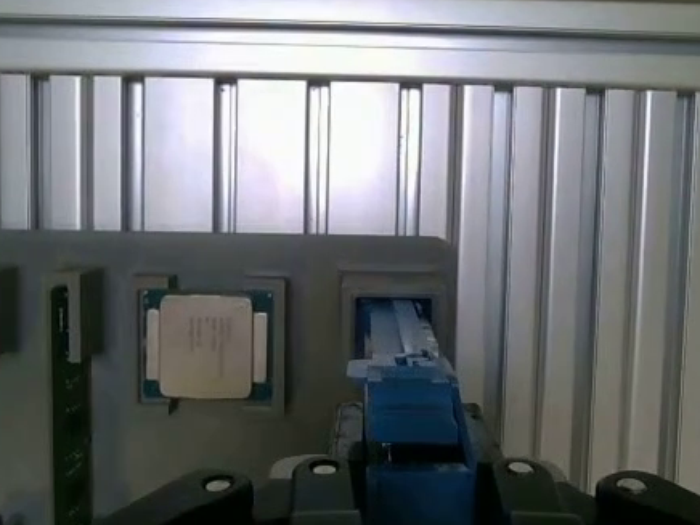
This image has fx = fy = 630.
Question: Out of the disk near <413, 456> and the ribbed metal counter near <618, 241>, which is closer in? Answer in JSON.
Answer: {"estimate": "disk"}

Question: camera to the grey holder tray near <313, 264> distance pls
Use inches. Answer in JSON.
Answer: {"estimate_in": 10.5}

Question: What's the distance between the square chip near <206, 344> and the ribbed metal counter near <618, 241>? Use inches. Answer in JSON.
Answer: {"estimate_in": 7.1}

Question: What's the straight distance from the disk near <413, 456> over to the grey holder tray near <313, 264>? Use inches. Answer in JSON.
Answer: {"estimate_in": 5.9}

